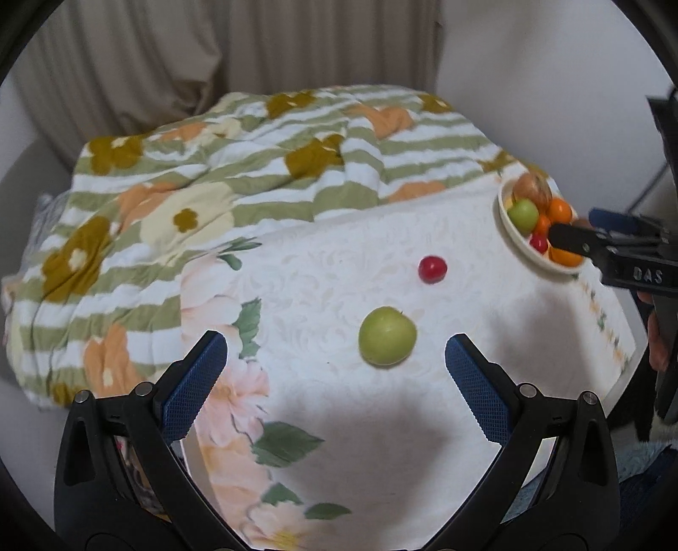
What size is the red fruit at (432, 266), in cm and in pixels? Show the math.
True size ≈ 3.1 cm
Opposite edges: (432, 256), (432, 283)
Size in the image = 283 − 256 = 27 px
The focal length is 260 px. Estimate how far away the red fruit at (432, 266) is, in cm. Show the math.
Distance = focal length × true size / size in the image = 260 × 3.1 / 27 = 29.9 cm
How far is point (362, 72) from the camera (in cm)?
115.2
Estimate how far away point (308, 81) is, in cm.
112.2
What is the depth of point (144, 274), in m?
0.519
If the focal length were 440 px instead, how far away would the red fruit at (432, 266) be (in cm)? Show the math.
Distance = focal length × true size / size in the image = 440 × 3.1 / 27 = 50.5 cm
